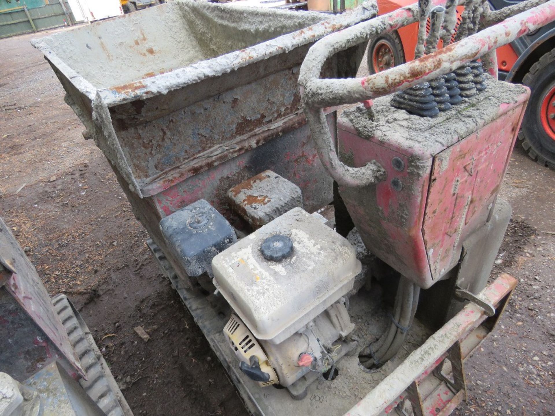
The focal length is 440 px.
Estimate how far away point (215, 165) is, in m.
1.122
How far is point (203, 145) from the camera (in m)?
1.117
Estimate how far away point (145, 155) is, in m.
1.026
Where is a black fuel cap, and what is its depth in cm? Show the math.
Location: (277, 247)
Opposite edges: (260, 252), (292, 243)
Size in pixels = √((292 - 260)² + (252 - 243)²) = 33 px
Actual size ≈ 6.3 cm
Distance = focal length × actual size / size in pixels = 440 × 6.3 / 33 = 84.0 cm
